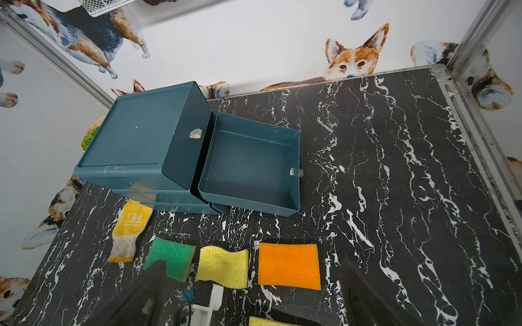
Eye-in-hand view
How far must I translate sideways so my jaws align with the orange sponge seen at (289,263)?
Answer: right 0.066 metres
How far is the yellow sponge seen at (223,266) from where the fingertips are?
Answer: 0.325 metres
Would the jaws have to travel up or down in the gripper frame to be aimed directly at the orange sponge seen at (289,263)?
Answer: down
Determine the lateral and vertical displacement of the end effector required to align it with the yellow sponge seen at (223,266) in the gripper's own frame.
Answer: left 0.063 metres, then down 0.257 metres
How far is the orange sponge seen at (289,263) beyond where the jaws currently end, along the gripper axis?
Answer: 0.173 metres
